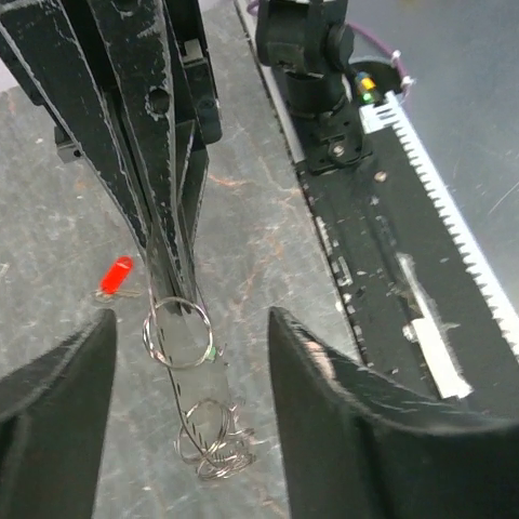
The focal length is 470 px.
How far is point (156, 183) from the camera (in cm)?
16.9
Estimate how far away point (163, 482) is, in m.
0.413
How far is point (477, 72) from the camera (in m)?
0.511
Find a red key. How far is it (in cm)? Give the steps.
Location: (117, 273)
Opposite edges: (103, 294), (127, 257)
Apparent span = sqrt((127 - 103)**2 + (294 - 257)**2) = 44 px
Physical span ~ 5.0 cm
Distance = focal length * physical span / apparent span = 470 * 5.0 / 44 = 53.4 cm
